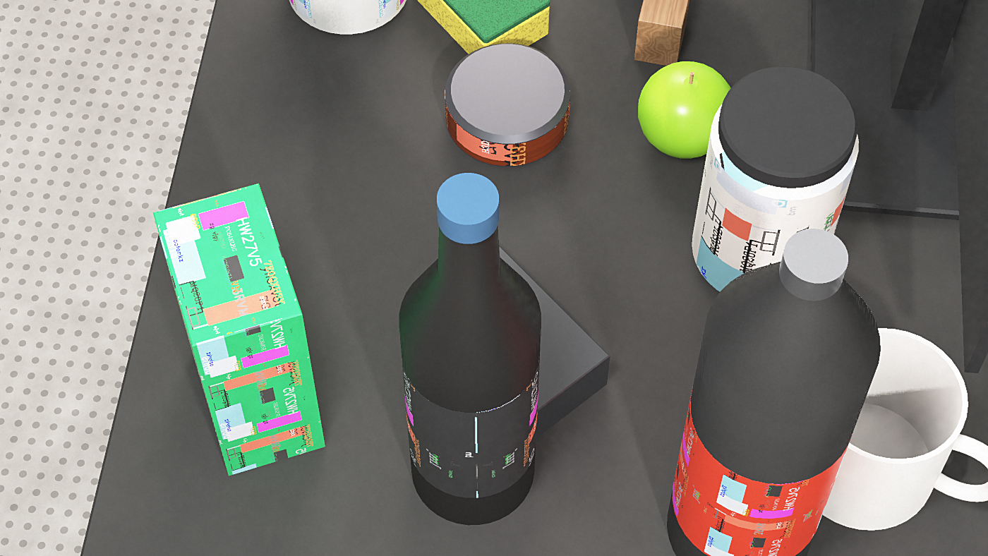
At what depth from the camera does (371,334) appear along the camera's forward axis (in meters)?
1.197

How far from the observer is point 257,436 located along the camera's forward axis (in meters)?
1.114

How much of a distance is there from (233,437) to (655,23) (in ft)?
1.359

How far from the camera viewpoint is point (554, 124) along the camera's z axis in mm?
1244

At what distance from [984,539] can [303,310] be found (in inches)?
17.71

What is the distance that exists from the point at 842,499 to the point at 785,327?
0.254m

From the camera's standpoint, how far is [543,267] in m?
1.224

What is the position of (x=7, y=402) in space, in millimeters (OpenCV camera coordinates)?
(-554, 142, 2115)

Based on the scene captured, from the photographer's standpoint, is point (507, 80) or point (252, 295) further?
point (507, 80)

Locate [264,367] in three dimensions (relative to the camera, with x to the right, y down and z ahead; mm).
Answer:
(-130, 51, 1049)

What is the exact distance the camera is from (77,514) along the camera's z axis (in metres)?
2.043

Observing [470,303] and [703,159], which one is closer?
[470,303]

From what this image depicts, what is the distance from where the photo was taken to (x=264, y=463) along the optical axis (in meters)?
1.147

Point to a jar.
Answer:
(772, 169)

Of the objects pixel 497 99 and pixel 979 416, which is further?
pixel 497 99

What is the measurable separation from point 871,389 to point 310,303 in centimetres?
36.2

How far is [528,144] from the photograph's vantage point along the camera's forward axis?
1.242 metres

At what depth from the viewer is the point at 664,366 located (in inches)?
46.67

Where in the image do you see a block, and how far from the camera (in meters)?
(660, 31), 1.279 meters
